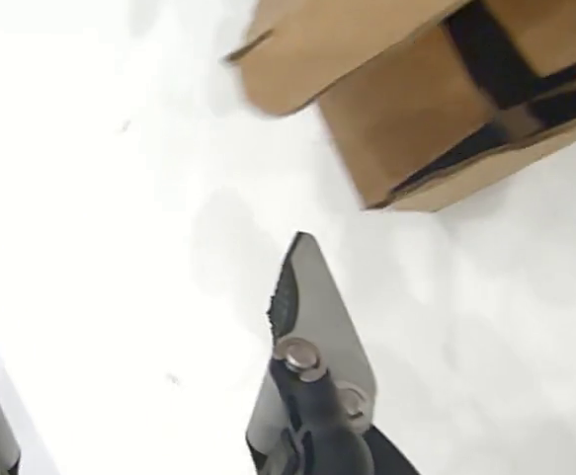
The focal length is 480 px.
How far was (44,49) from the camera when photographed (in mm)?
316

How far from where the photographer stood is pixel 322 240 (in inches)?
9.23

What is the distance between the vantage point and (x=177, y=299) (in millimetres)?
272

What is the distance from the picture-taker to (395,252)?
0.22 m

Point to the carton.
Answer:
[518,38]

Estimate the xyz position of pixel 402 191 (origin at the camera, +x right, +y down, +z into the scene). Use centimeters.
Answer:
(3.0, -1.2, 14.0)

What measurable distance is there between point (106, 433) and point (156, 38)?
0.846ft

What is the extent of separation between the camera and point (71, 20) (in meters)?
0.30

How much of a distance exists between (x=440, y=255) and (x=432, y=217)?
0.051 ft

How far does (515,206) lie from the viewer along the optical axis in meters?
0.20

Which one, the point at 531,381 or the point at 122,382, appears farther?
the point at 122,382

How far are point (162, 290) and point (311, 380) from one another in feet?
0.65

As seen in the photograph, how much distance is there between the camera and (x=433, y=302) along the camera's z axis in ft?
0.71

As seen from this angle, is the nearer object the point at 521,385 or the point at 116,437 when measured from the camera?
the point at 521,385

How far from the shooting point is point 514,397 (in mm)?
205

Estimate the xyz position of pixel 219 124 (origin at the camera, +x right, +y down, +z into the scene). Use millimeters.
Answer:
(-35, -61, 256)

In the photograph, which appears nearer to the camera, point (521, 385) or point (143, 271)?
point (521, 385)

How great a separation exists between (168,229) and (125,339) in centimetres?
7.9
